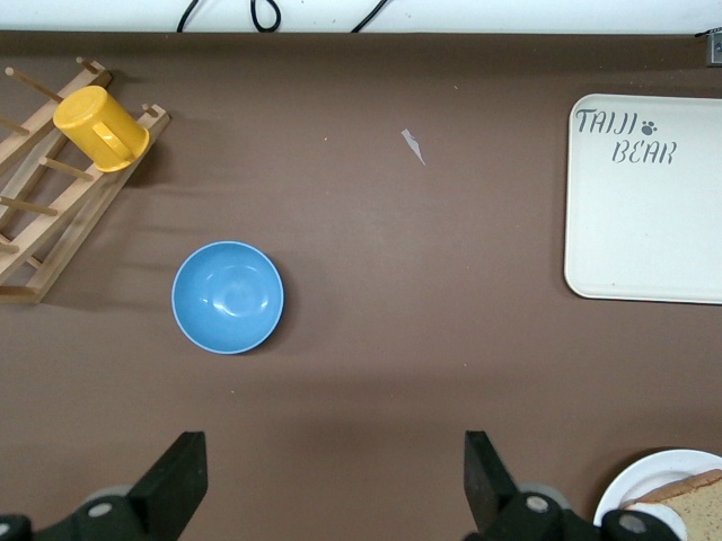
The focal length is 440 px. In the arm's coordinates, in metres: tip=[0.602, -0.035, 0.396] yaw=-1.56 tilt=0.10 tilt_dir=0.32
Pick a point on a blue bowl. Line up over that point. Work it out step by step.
Blue bowl: at (227, 295)
Spot straight below the gripper: (366, 324)
Error right in the picture ≈ -0.178 m
Error up in the picture ≈ 0.041 m
Picture right, in the arm's axes = (cos(yaw), sin(yaw)) = (cos(-1.56), sin(-1.56)) = (0.011, -1.000)
Picture up, in the arm's axes = (-sin(yaw), cos(yaw)) = (1.000, 0.011)
Move = error right * picture right + error up * picture up = -0.178 * (0.011, -1.000) + 0.041 * (1.000, 0.011) = (0.039, 0.178) m
Goal = tip + move = (0.602, -0.035) + (0.039, 0.178) = (0.641, 0.143) m
Length of the move = sqrt(0.039^2 + 0.178^2) = 0.182 m
Lined up to begin with (within 0.02 m)? 0.182 >= 0.02, so no
